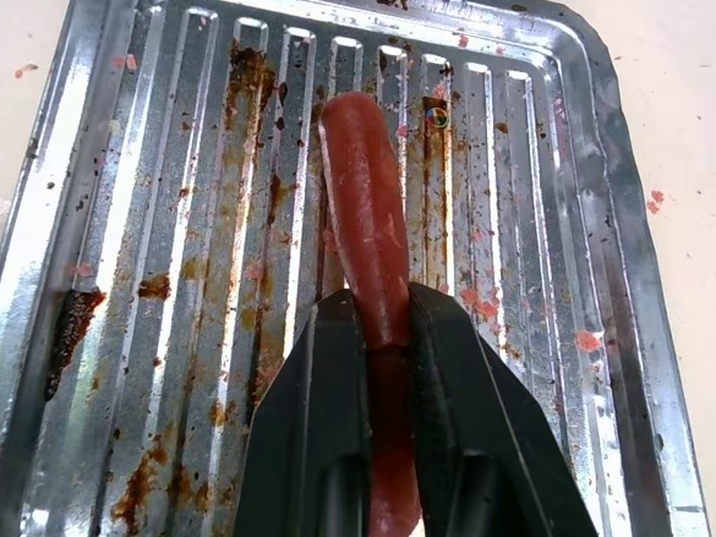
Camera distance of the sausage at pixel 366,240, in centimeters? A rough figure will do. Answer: 9
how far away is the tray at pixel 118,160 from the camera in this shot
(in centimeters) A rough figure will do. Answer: 11
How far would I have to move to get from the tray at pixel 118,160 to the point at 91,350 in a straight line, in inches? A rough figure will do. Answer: 2
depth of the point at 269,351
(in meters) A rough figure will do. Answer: 0.11
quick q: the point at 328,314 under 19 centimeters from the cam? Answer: Yes.
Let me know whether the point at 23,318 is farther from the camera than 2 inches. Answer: Yes.
